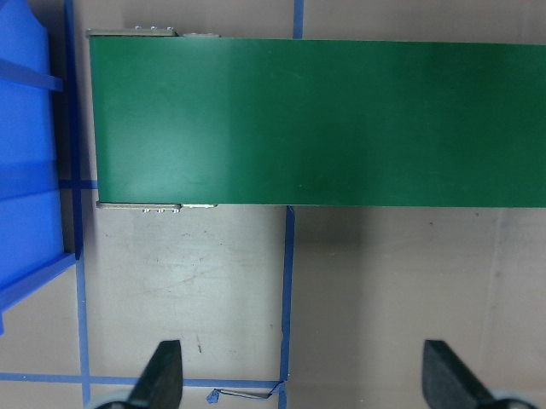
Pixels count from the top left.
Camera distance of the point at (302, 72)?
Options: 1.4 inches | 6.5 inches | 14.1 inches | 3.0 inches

14.1 inches

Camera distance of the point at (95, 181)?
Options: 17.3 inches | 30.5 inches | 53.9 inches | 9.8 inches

17.3 inches

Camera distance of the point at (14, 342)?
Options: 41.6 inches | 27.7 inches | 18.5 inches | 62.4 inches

18.5 inches

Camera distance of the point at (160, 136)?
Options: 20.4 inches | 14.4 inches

14.4 inches

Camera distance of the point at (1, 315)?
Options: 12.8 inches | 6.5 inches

12.8 inches

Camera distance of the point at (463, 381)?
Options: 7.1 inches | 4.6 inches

4.6 inches

